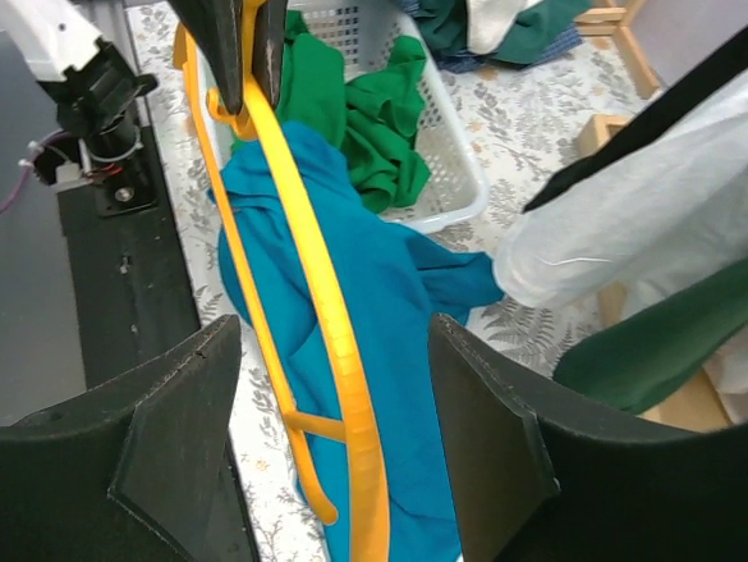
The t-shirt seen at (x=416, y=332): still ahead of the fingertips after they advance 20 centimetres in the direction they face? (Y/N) N.
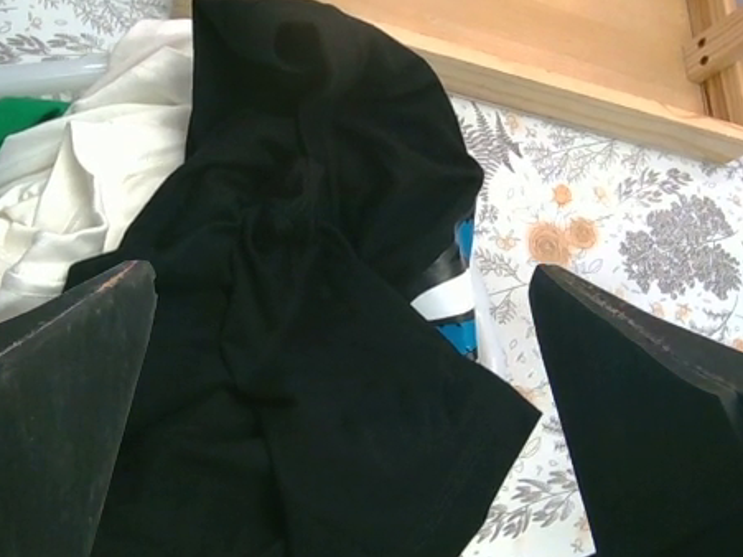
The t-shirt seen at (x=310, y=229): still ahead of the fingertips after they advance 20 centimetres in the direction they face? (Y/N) N.
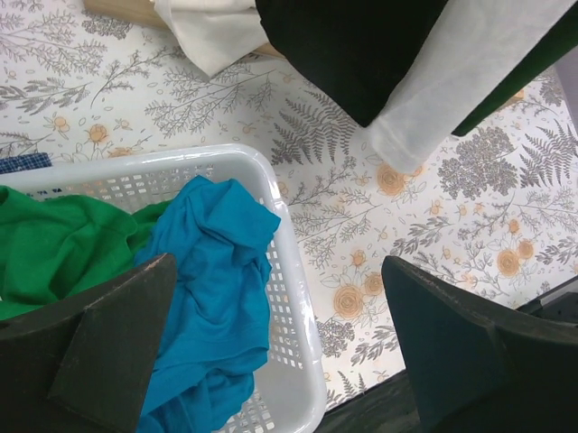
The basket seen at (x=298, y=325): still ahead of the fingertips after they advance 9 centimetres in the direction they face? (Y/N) N.
